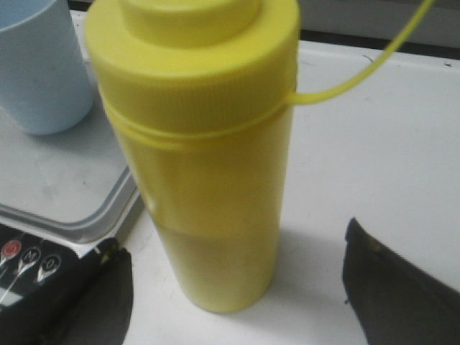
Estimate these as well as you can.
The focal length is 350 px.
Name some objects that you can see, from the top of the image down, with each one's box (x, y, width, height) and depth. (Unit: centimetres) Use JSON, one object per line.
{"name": "light blue cup", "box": [0, 0, 93, 134], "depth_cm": 21.5}
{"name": "yellow squeeze bottle", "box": [86, 0, 286, 313], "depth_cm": 8.7}
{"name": "metal tray", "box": [0, 11, 138, 232], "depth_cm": 22.6}

